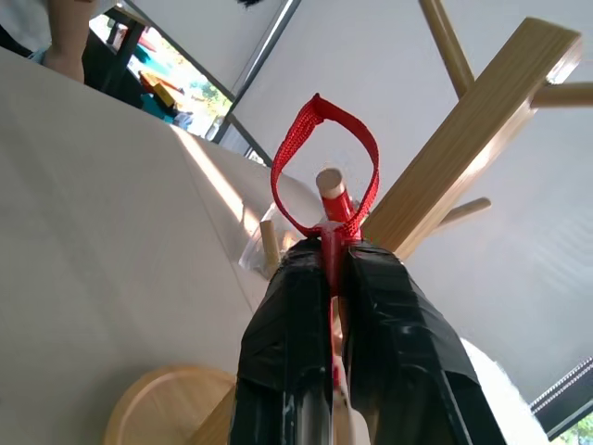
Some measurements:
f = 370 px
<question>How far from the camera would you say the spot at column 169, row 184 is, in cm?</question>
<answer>I'd estimate 45.4 cm.</answer>
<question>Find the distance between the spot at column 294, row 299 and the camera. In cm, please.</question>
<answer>6.5 cm, roughly.</answer>
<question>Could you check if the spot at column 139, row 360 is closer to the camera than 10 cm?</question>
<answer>No</answer>
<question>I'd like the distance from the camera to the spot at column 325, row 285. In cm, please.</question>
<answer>The depth is 7.5 cm.</answer>
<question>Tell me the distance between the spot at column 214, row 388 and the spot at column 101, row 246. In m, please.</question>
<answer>Somewhere around 0.146 m.</answer>
